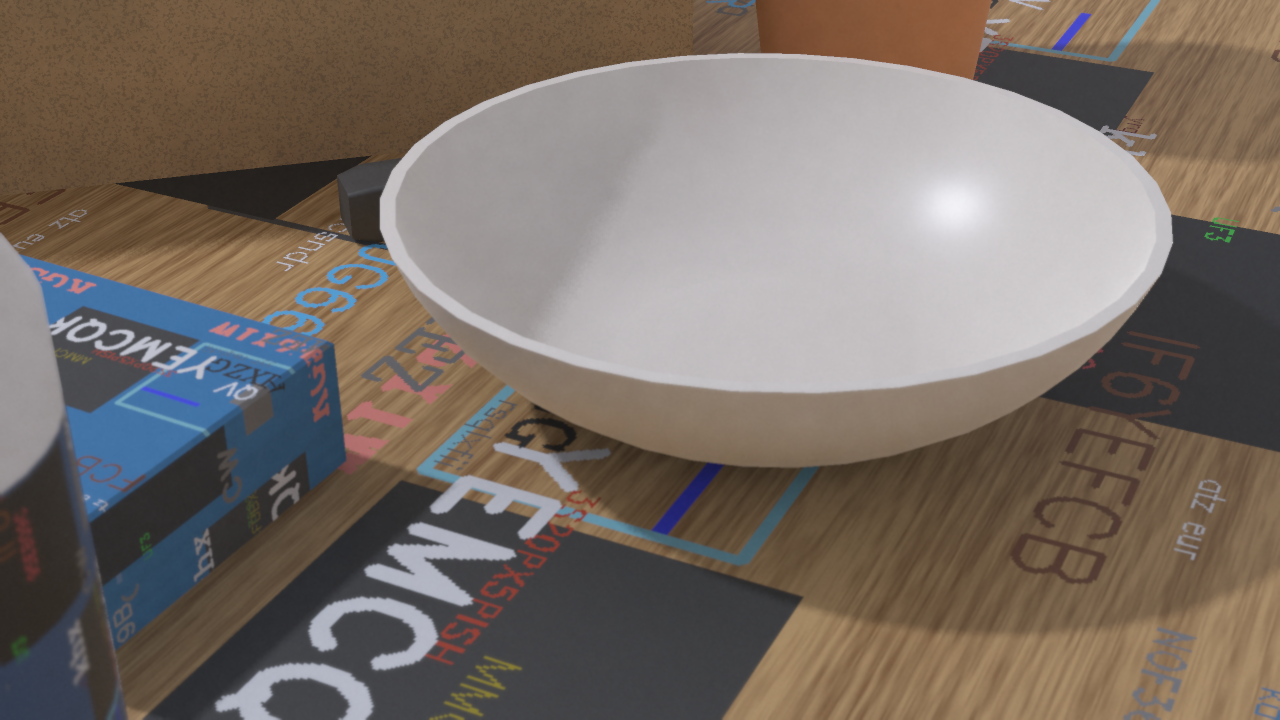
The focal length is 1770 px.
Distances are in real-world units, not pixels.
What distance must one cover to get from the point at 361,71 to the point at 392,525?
169mm

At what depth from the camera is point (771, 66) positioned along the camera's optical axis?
16.18 inches

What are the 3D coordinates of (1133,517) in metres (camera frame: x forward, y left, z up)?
(0.320, -0.089, -0.028)

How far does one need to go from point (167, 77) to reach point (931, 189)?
189 mm

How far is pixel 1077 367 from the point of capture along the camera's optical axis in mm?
316

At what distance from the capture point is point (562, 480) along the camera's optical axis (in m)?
0.331

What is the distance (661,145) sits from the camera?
40.9cm

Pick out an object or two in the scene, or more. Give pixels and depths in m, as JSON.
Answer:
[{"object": "box", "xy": [183, 431], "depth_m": 0.296}]

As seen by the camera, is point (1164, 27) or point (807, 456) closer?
point (807, 456)

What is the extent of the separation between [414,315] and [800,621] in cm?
13.1

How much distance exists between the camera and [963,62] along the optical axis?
475 millimetres

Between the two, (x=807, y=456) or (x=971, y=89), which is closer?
(x=807, y=456)

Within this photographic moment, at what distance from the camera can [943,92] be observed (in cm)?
39.9

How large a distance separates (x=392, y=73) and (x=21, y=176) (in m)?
0.096

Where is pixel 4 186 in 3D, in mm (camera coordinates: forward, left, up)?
(441, 158, 43)

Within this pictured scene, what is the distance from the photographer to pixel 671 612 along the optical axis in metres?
0.297

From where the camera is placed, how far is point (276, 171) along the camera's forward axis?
1.488ft

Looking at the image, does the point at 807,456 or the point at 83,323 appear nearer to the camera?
the point at 807,456
